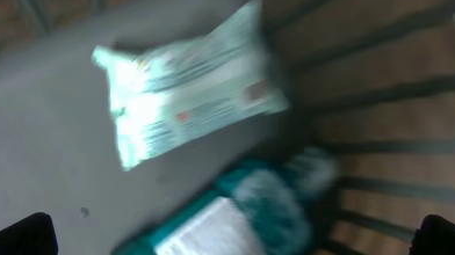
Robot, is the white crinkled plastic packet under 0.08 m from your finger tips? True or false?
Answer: False.
